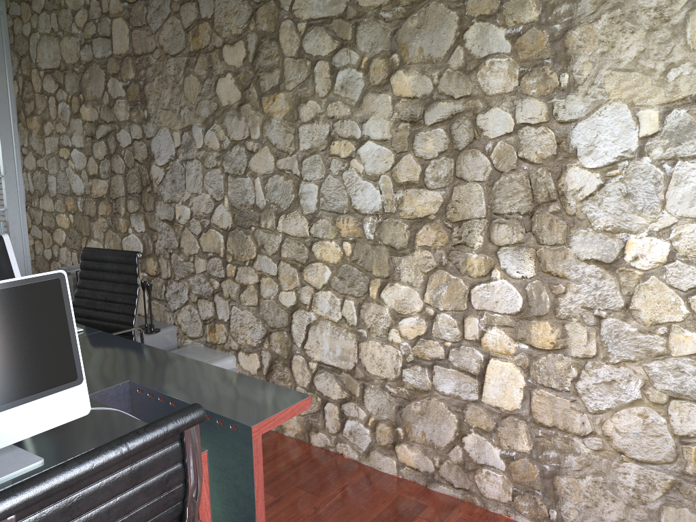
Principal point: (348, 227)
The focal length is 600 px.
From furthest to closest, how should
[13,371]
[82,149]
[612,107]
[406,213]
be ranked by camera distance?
[82,149] → [406,213] → [612,107] → [13,371]

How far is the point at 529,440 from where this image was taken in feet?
7.87

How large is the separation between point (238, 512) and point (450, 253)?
1.27 meters

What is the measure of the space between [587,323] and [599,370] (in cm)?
17

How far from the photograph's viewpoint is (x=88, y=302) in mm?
3213

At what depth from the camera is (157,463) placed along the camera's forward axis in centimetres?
120

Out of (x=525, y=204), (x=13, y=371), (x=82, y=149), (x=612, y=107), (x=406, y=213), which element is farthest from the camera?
(x=82, y=149)

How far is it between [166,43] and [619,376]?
2.88 metres

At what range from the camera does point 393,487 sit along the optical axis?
273 centimetres

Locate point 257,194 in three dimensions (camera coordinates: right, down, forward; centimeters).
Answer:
(-47, -17, 316)

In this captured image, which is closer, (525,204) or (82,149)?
(525,204)

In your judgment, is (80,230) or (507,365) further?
(80,230)

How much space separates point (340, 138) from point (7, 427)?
1760mm

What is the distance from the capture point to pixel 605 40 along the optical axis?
204cm

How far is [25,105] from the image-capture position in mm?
4538

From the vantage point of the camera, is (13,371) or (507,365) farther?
(507,365)

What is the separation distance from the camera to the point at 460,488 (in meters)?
2.62

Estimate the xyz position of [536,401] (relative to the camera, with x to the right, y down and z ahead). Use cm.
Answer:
(74, 68, 236)

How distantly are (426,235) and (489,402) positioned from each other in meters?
0.74

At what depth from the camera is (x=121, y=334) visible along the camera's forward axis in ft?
10.1

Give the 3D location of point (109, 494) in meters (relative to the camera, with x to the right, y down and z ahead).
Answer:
(-0.44, 0.50, 1.12)

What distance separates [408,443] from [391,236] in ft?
3.13

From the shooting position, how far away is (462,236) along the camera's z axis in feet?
8.09
